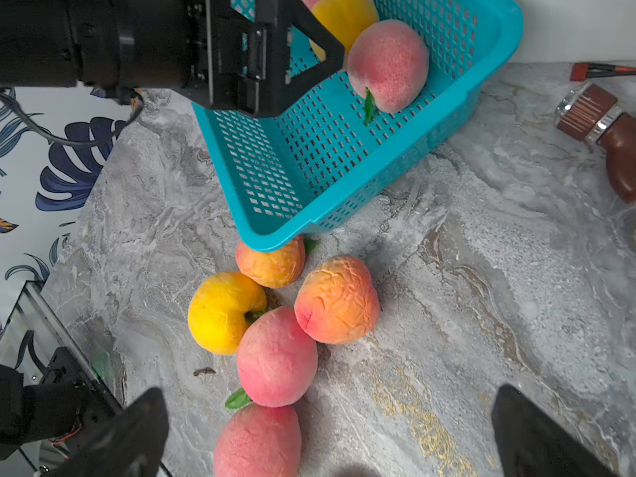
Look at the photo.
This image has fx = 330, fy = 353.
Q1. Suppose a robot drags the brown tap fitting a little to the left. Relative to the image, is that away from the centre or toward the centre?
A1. Toward the centre

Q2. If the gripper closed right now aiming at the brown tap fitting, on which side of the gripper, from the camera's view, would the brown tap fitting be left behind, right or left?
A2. Right

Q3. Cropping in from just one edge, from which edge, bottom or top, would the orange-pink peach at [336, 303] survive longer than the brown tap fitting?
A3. Top

